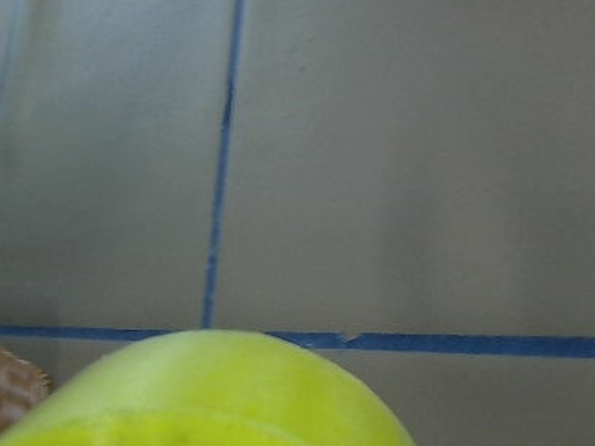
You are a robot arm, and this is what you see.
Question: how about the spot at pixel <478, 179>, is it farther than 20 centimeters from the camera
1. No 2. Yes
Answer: 2

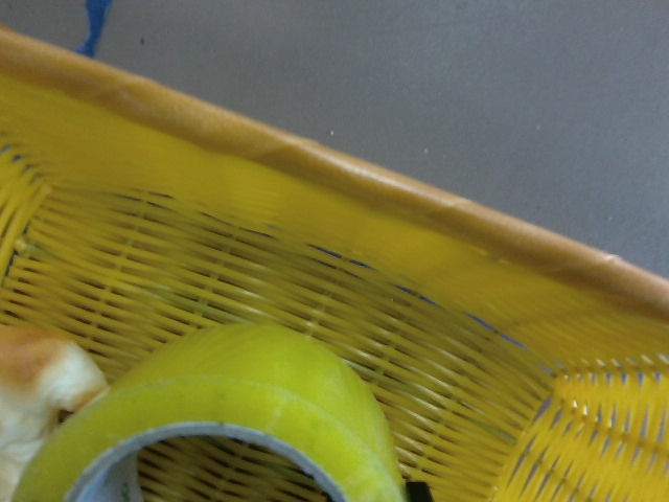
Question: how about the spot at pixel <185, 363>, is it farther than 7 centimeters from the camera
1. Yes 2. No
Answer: 1

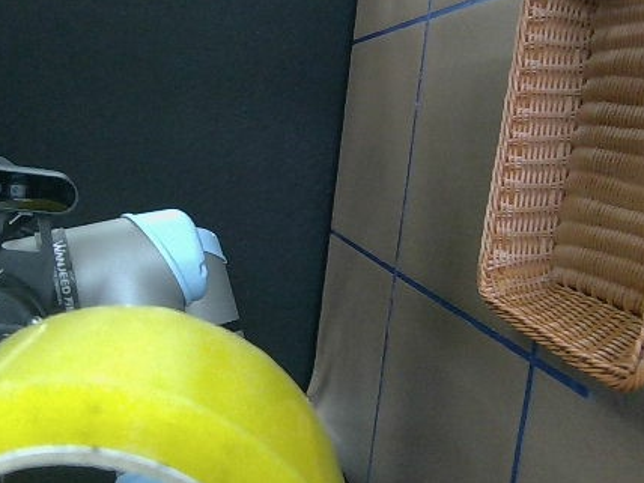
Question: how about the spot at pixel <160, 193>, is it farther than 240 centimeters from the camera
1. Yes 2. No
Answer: 2

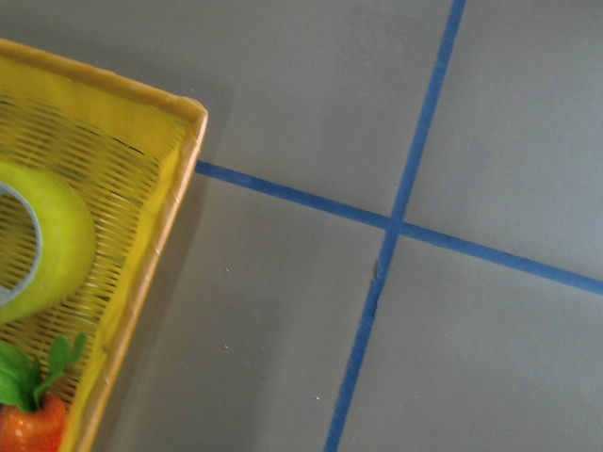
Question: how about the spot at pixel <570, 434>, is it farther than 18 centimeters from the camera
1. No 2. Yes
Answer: 2

